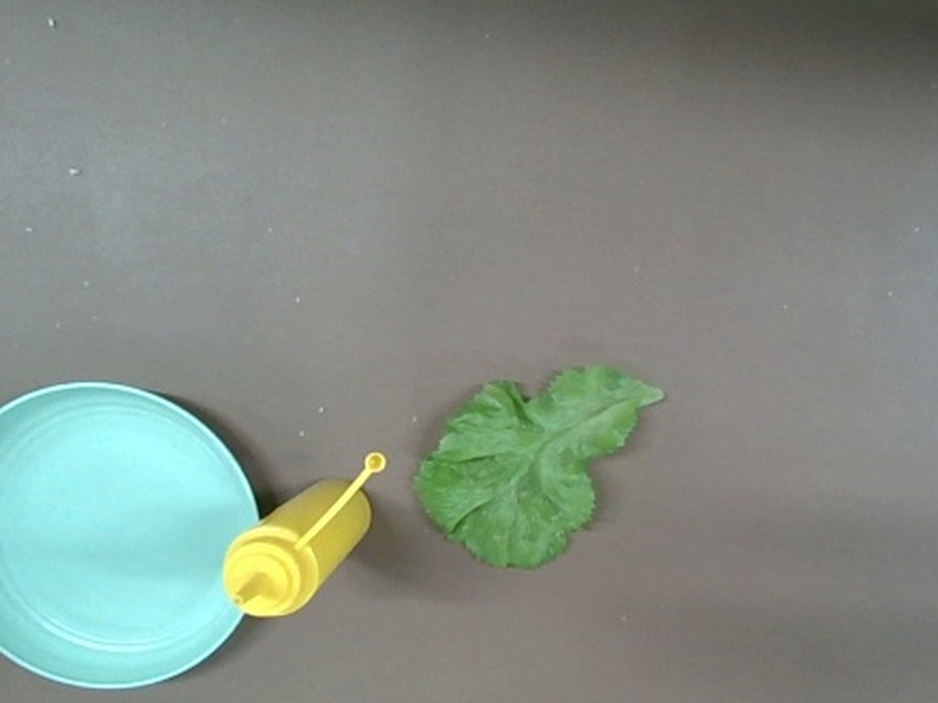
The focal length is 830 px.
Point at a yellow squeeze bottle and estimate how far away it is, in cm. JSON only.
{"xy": [280, 558], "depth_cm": 40.1}
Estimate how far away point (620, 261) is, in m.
0.543
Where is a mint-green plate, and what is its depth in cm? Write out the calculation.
Position in the image: (92, 505)
Endpoints: (68, 683), (118, 388)
Span in the image = sqrt((118 - 68)^2 + (683 - 388)^2) = 299 px
Physical span: about 19.5 cm
Depth = focal length * physical span / span in the image = 830 * 19.5 / 299 = 54.1 cm
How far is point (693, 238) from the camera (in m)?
0.544
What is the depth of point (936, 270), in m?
0.558
